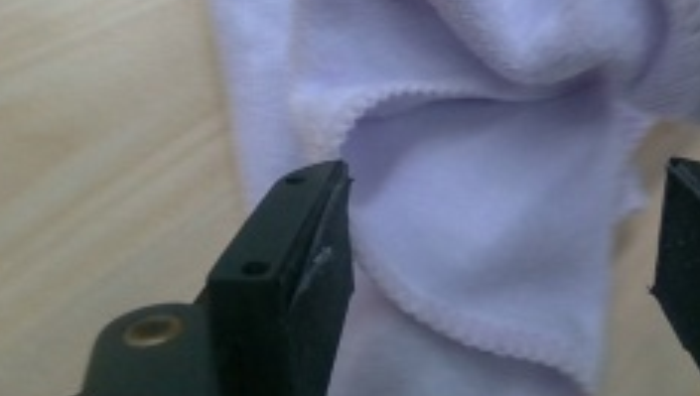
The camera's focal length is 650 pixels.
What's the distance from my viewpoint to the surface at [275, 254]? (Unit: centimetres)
Maybe 7.7 cm.
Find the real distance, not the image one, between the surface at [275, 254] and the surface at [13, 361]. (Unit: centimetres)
Close to 8.3 cm.
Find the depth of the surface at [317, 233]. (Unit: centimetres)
Depth: 8.6 cm.
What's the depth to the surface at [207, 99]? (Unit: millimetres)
About 166 mm from the camera.
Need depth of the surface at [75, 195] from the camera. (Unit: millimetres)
Its depth is about 152 mm.
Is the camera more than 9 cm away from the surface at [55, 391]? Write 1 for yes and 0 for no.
1
